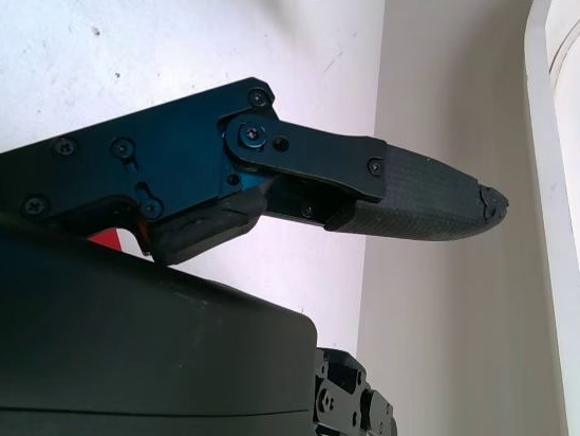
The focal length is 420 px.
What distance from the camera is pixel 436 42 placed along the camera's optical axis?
0.826 meters

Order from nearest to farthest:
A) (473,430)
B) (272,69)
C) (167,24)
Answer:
1. (167,24)
2. (272,69)
3. (473,430)

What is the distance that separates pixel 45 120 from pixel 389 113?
0.707 m

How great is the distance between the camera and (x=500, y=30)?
796 mm

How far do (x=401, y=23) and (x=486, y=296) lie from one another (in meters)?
0.566

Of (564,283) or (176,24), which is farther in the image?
(564,283)

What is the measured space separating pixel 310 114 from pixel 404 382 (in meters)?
0.428

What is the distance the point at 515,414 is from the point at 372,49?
0.641 m

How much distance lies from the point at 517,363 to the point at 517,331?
0.146ft

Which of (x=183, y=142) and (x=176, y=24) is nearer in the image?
(x=183, y=142)

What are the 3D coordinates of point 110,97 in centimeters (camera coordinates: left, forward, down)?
(10.8, 24.5, -7.2)

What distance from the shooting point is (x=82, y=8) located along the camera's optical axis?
23.0cm

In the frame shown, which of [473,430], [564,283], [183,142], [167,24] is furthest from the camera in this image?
[473,430]

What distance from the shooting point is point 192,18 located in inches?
12.41

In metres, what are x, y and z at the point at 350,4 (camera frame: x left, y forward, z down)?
(-0.096, 0.663, -0.341)

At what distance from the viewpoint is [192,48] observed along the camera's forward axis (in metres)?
0.314

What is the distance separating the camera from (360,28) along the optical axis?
0.708m

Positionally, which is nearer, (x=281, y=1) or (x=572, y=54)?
(x=281, y=1)

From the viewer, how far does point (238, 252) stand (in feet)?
1.182

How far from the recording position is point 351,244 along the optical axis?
2.080ft

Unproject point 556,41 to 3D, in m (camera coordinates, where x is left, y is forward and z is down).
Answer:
(-0.425, 0.665, -0.281)

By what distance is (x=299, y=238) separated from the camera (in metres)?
0.472

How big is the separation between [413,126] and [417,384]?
463 millimetres
